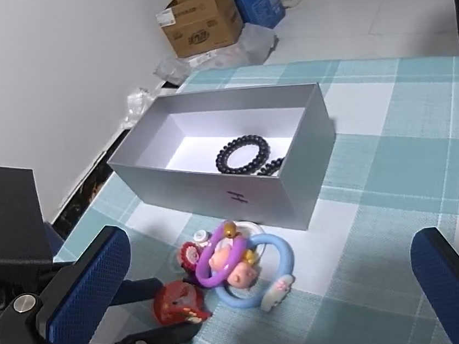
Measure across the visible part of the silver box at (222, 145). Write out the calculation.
Physical size ≈ 11.6 cm
Edge pixels: (212, 216), (231, 89)
Size in pixels = √((231 - 212)² + (216 - 89)²) = 128 px
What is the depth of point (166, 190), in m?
0.277
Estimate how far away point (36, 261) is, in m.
0.113
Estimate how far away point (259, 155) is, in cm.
30.8
